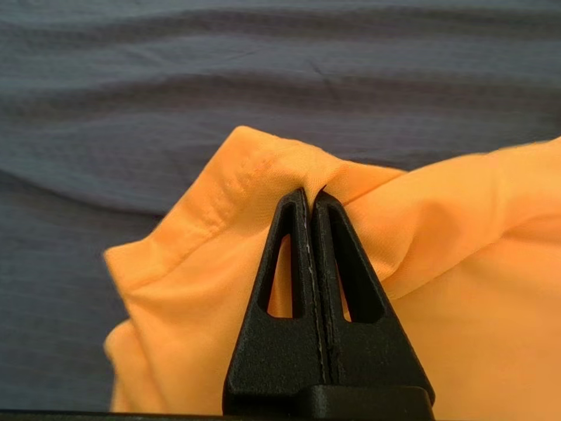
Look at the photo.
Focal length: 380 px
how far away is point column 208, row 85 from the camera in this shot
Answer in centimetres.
23.0cm

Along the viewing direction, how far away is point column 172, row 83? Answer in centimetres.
22.9cm

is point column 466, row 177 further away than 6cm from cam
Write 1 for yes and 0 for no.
1

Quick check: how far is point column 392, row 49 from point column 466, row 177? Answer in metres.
0.132m

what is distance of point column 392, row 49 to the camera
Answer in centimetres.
24.3cm

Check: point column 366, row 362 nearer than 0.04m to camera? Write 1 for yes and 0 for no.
0

